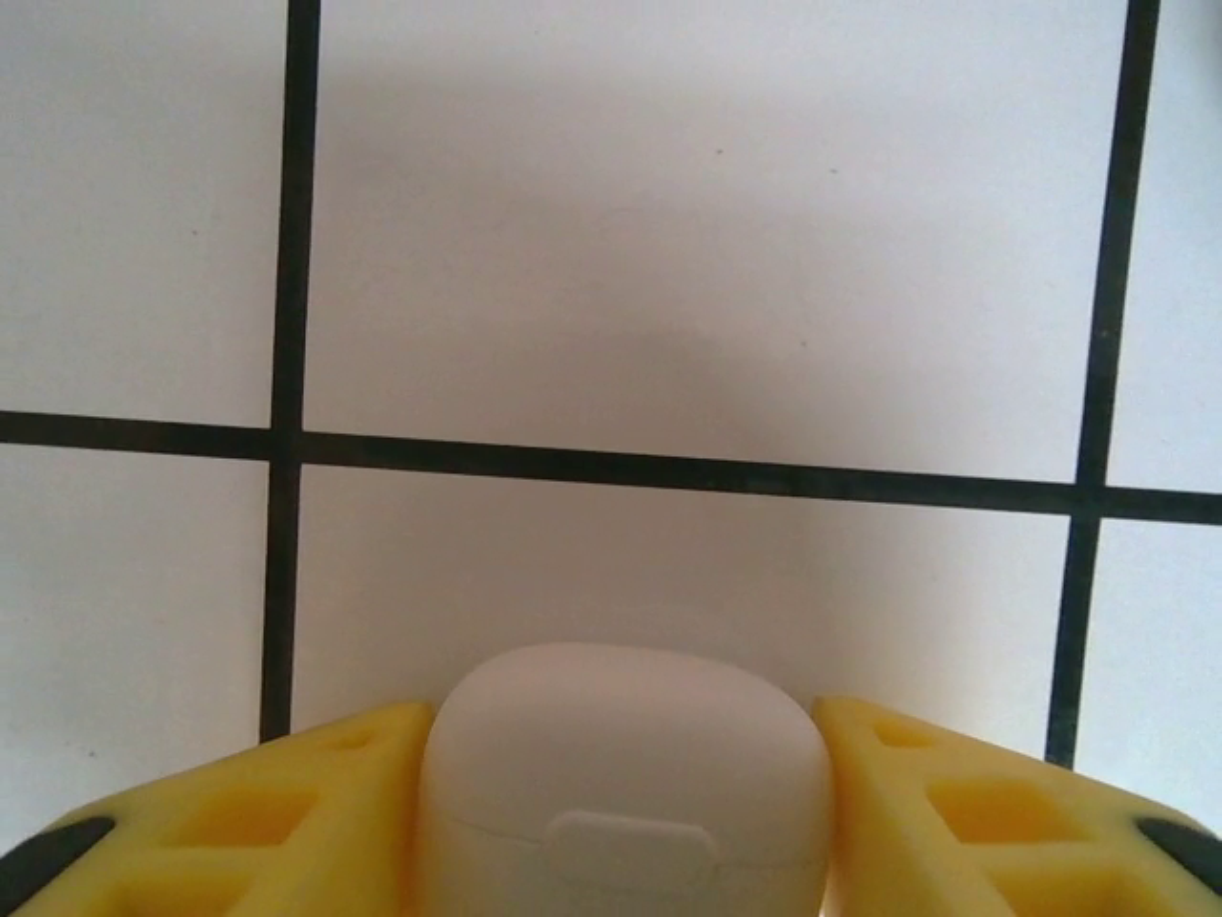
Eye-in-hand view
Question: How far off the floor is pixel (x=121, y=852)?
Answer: about 0.036 m

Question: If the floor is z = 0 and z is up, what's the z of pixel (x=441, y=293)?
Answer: about 0.000 m

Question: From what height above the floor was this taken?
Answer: about 0.092 m

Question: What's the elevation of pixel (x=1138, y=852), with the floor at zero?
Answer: about 0.038 m

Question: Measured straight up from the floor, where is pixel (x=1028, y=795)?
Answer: about 0.029 m

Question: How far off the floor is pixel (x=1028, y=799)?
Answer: about 0.029 m

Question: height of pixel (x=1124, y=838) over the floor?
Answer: about 0.036 m

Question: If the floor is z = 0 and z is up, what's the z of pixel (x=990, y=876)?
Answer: about 0.040 m

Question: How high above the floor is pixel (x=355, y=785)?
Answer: about 0.026 m

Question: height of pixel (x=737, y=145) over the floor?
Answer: about 0.000 m

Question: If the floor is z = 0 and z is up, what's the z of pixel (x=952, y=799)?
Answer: about 0.027 m

